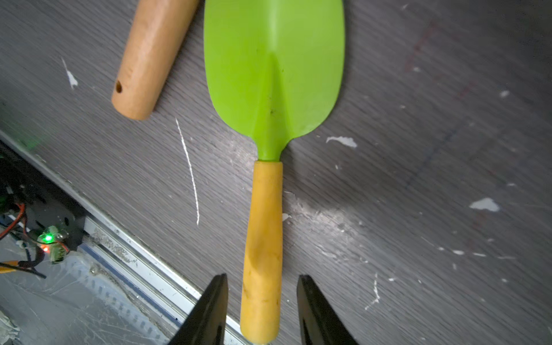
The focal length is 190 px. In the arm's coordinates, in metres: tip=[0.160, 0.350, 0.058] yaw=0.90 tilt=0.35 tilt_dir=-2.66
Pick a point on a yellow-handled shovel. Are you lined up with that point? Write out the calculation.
Yellow-handled shovel: pixel (262, 239)
Where the gripper would land: (275, 263)
Error right in the image: about -0.008 m
Error up in the image: about 0.013 m
Image right, in the arm's axes = (cos(yaw), sin(yaw)) = (cos(0.90), sin(0.90)) = (0.622, 0.783)
Image up, in the arm's axes = (-sin(yaw), cos(yaw)) = (-0.783, 0.622)
Move = error right * image right + error up * image up = -0.008 * (0.622, 0.783) + 0.013 * (-0.783, 0.622) = (-0.015, 0.002) m
New position = tip + move = (0.160, 0.350) + (-0.015, 0.002) = (0.145, 0.352) m
Distance to move = sqrt((-0.015)^2 + 0.002^2) = 0.015 m
Lined up (within 0.02 m)? 0.015 < 0.02, so yes
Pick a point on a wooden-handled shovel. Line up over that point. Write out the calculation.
Wooden-handled shovel: pixel (149, 59)
Where the gripper would land: (275, 263)
Error right in the image: about -0.074 m
Error up in the image: about 0.100 m
Image right, in the arm's axes = (cos(yaw), sin(yaw)) = (cos(0.90), sin(0.90)) = (0.622, 0.783)
Image up, in the arm's axes = (-sin(yaw), cos(yaw)) = (-0.783, 0.622)
Move = error right * image right + error up * image up = -0.074 * (0.622, 0.783) + 0.100 * (-0.783, 0.622) = (-0.124, 0.004) m
New position = tip + move = (0.160, 0.350) + (-0.124, 0.004) = (0.036, 0.354) m
Distance to move = sqrt((-0.124)^2 + 0.004^2) = 0.124 m
Lined up to begin with (within 0.02 m)? 0.124 >= 0.02, so no
